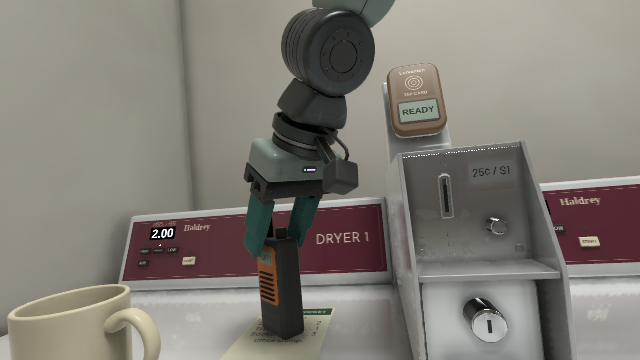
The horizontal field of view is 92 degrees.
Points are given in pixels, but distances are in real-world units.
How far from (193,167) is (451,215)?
87.7cm

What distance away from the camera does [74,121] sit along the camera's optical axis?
1.987ft

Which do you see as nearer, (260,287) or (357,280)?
(260,287)

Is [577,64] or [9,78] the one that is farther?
[577,64]

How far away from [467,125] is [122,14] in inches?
36.06

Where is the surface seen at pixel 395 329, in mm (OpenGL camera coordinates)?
(88, -175, -361)

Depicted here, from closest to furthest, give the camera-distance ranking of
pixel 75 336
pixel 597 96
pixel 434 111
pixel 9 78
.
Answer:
pixel 75 336
pixel 434 111
pixel 9 78
pixel 597 96

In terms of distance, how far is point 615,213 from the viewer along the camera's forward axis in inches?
19.13

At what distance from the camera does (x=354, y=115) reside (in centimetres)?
88.3

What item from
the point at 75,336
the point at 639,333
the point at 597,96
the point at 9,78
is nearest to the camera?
the point at 75,336

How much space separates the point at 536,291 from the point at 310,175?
0.22 m

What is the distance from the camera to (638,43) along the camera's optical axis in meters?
0.76

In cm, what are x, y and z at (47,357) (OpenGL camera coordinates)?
(-19.4, -12.6, -22.0)

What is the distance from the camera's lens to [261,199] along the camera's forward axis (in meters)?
0.33

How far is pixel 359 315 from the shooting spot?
40.9 centimetres

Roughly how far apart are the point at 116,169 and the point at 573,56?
1.14 m

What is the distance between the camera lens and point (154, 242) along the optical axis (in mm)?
632

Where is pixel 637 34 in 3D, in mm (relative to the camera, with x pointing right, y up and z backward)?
(782, 358, -761)

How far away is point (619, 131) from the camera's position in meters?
0.76

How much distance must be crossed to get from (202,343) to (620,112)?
40.65 inches

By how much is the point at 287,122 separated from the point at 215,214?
1.276ft

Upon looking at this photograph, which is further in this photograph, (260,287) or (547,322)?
(260,287)

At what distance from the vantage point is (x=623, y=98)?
0.76 meters
